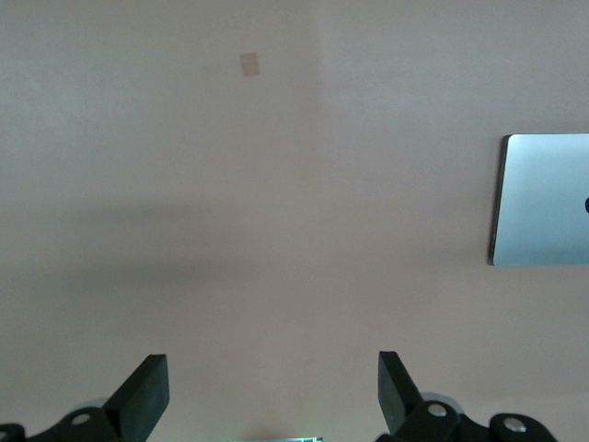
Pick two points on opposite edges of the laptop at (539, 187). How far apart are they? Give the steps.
Physical span ≈ 21.0 cm
Endpoints: (539, 134), (539, 264)
Apparent span = 264 - 134 = 130 px
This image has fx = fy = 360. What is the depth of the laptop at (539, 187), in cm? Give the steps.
Distance = focal length × physical span / apparent span = 360 × 21.0 / 130 = 58.2 cm
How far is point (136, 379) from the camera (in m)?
0.13
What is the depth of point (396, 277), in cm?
58.3
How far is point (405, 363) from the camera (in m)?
0.62
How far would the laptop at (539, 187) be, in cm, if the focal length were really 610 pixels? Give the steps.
Distance = focal length × physical span / apparent span = 610 × 21.0 / 130 = 98.5 cm
